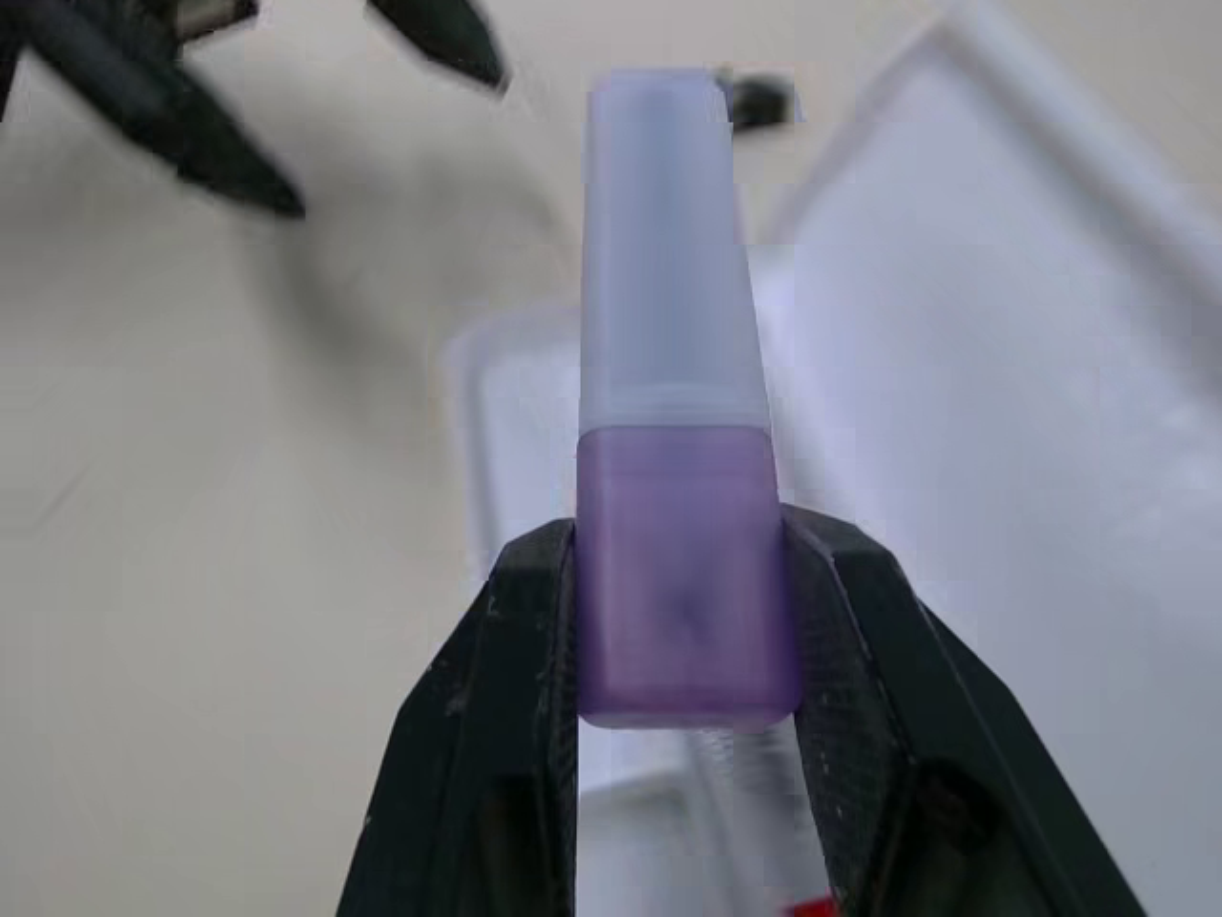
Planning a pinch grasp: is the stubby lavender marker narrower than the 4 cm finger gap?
Yes
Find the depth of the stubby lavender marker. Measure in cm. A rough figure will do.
8
